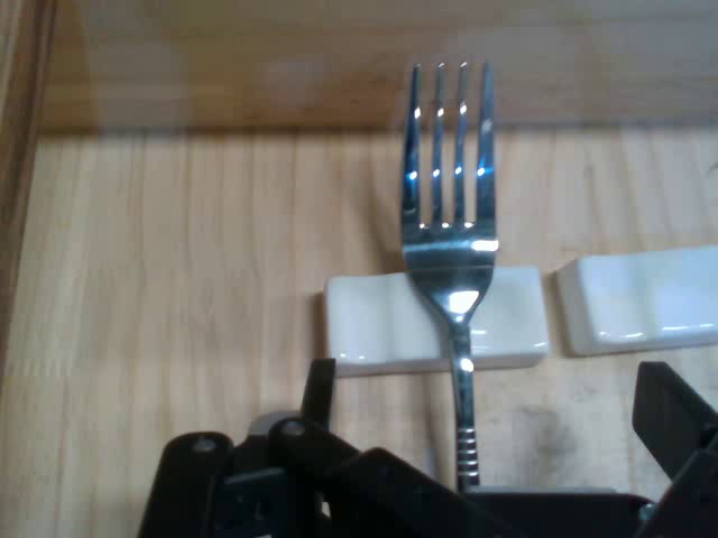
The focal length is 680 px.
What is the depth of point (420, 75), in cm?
23.5
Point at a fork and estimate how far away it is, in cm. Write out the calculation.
Pixel: (450, 257)
Edge pixels: (411, 277), (491, 277)
Span in the image = 491 − 411 = 80 px
Actual span ≈ 2.7 cm
Distance from the camera = focal length × actual span / span in the image = 680 × 2.7 / 80 = 23.0 cm
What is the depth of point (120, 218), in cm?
25.3
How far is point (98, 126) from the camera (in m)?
0.261
